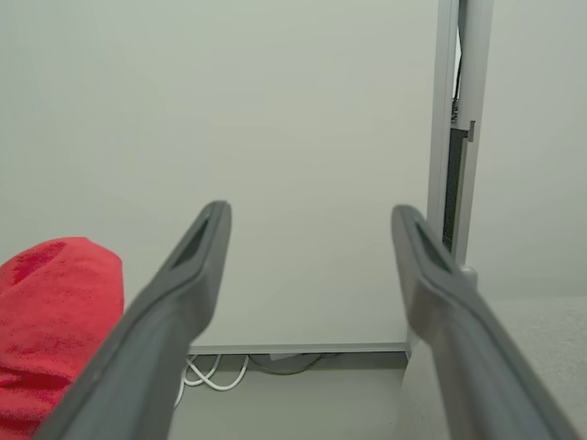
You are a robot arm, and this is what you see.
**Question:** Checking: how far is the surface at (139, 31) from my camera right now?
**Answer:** 61.5 centimetres

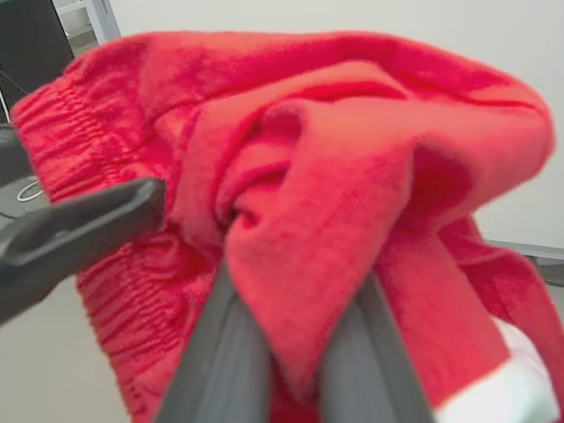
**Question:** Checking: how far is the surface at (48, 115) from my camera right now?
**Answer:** 11.7 centimetres

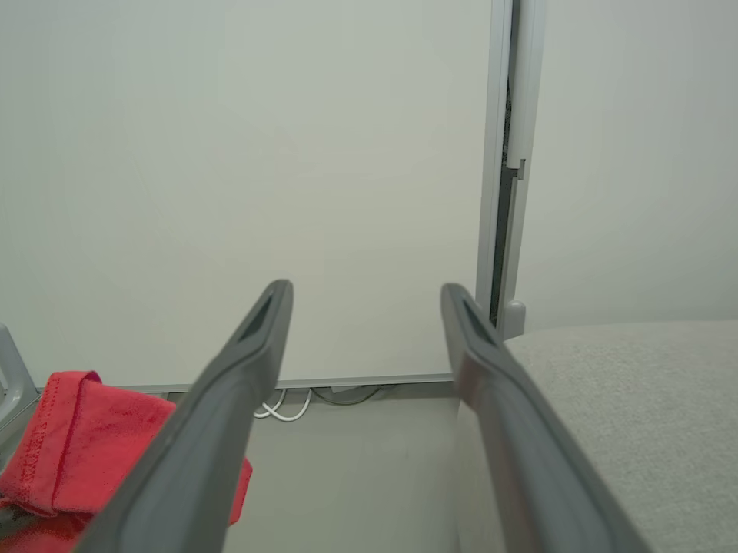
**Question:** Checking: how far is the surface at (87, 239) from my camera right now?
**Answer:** 67.3 centimetres

